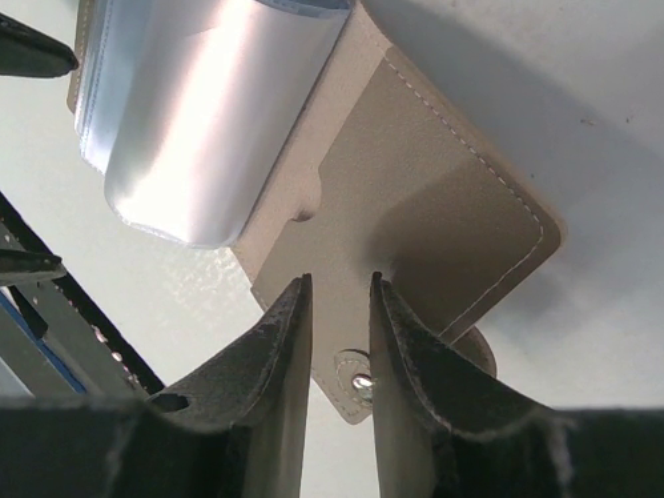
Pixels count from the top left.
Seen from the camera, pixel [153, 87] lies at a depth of 152 millimetres.
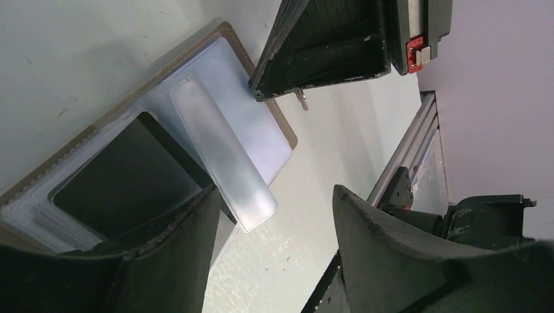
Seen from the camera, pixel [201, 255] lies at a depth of 112 millimetres.
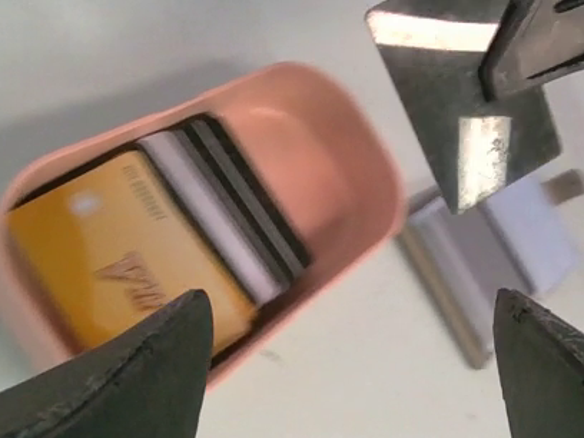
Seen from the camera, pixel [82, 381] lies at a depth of 92 millimetres.
